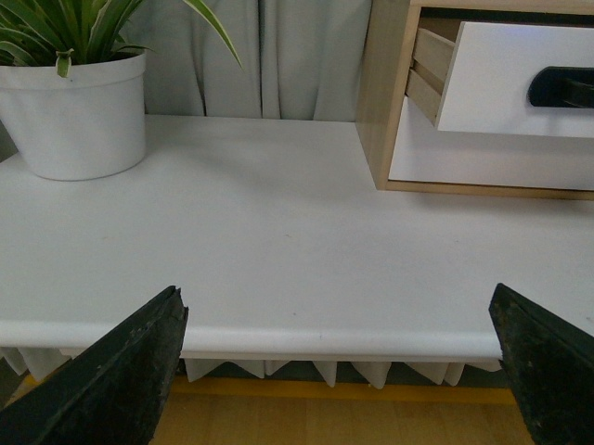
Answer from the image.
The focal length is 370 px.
Q: How far away from the viewer does the potted plant at (79,117) sit? Reply in plain English.
A: The potted plant at (79,117) lies at roughly 39.6 centimetres from the camera.
Q: Need the left-right offset of the potted plant at (79,117) wrt the fingertips. Reply in plain English.
A: To be in line with the potted plant at (79,117), the fingertips should slide 24.4 centimetres left.
